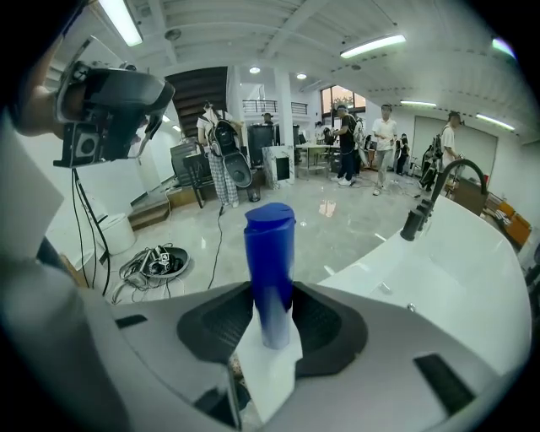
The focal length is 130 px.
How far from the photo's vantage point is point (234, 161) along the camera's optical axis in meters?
1.669

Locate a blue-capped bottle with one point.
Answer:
(268, 252)

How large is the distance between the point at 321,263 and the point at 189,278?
1107 millimetres

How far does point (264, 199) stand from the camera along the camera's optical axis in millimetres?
2166

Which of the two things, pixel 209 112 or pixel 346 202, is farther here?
pixel 346 202

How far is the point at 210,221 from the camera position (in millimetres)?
1700

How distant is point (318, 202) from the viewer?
6.229 ft

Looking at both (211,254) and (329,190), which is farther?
(329,190)

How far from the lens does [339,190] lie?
2274 millimetres

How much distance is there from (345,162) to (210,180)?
2773 mm

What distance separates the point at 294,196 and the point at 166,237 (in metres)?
2.073

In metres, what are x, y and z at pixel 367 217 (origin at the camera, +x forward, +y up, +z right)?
(1.424, 0.025, 1.241)

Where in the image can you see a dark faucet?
(420, 214)

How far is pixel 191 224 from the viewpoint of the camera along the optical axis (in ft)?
5.470

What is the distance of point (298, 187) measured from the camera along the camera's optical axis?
2.552 metres

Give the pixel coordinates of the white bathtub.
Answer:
[472, 252]

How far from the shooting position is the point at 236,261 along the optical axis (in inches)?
42.02

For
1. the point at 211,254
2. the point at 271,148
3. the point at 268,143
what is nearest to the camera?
the point at 211,254

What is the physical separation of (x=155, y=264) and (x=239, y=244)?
32.13 inches

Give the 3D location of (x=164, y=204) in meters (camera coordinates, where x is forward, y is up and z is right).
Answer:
(2.044, 0.282, -2.062)
